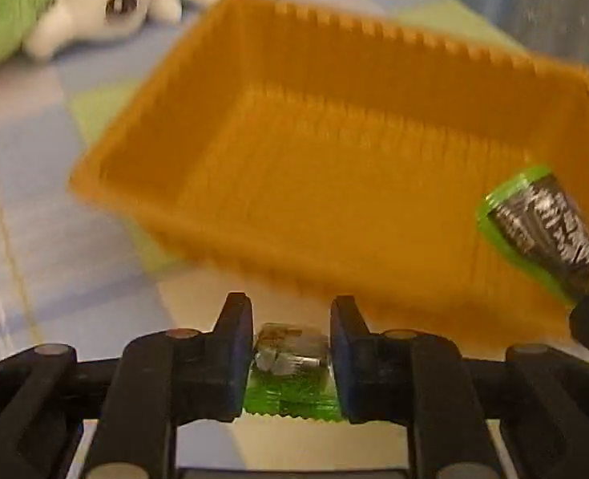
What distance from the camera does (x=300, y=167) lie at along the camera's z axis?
0.379 meters

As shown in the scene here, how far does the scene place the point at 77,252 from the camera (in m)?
0.331

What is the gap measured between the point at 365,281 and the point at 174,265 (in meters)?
0.125

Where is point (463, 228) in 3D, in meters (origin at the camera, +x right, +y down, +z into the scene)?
(0.102, -0.005, 0.352)

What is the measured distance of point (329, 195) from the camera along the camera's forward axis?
14.37 inches

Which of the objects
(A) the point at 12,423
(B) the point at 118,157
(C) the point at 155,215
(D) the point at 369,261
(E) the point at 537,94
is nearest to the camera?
(A) the point at 12,423

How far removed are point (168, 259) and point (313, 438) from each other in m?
0.130

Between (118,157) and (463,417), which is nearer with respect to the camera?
(463,417)

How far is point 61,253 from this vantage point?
32.9 cm

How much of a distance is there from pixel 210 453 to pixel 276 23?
0.282m

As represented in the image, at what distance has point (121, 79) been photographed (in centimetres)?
43.8

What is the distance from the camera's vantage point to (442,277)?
33.0 cm

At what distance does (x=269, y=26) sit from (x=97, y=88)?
5.56 inches

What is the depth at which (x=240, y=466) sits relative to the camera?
261 mm

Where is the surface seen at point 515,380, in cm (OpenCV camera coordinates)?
(3.5, 2.3, 9.0)

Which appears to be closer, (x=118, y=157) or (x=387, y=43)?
(x=118, y=157)

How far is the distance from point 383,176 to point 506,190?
0.607 ft

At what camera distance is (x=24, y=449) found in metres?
0.070

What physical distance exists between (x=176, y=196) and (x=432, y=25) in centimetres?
30.2

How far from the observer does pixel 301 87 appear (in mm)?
417

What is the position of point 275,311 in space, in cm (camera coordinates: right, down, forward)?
(-1.0, 3.8, 31.5)

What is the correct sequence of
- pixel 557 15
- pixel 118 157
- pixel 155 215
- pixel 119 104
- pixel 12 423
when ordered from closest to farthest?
pixel 12 423 < pixel 155 215 < pixel 118 157 < pixel 119 104 < pixel 557 15

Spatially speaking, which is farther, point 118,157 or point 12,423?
point 118,157
